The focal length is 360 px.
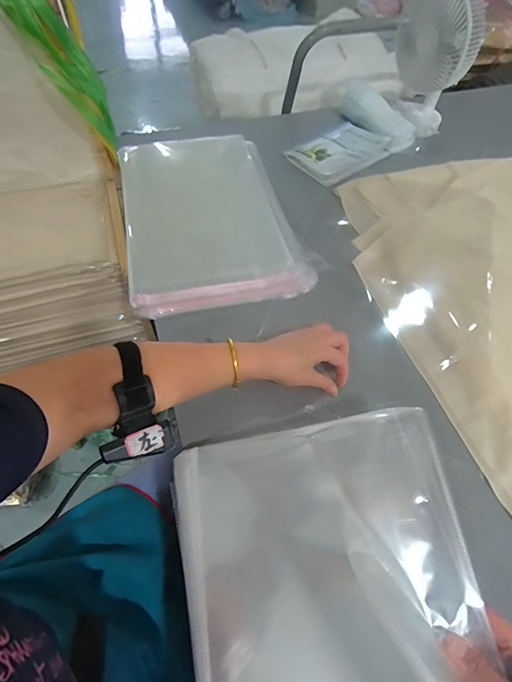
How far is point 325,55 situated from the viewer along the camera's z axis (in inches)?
48.82

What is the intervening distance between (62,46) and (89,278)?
1.157 feet

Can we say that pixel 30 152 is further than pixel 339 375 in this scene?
Yes

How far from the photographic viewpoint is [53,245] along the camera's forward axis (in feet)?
2.109

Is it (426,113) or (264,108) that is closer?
(426,113)

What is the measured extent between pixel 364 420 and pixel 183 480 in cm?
22.1

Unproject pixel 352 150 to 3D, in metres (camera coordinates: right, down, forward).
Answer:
(0.212, -0.421, 0.789)

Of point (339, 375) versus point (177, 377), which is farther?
point (339, 375)

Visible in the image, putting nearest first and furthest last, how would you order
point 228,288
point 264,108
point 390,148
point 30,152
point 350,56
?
point 228,288, point 30,152, point 390,148, point 264,108, point 350,56

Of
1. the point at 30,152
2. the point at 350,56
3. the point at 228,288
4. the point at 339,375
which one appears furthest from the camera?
the point at 350,56

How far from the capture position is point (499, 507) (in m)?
0.422

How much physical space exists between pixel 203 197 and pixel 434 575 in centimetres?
66.4

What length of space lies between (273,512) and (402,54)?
962 mm

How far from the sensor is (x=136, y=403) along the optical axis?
1.132 ft

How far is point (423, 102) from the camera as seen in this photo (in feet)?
2.891

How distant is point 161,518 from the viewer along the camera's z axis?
1.785 feet

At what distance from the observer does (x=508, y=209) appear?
0.679m

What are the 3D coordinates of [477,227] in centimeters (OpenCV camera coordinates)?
(40.2, -20.7, 65.1)

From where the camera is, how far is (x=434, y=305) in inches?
22.28

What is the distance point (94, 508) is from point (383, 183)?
78.6 centimetres

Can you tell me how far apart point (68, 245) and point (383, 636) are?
0.703 m

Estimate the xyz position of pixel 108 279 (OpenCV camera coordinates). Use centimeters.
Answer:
(-27.2, -11.3, 66.1)

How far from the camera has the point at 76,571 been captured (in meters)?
0.449
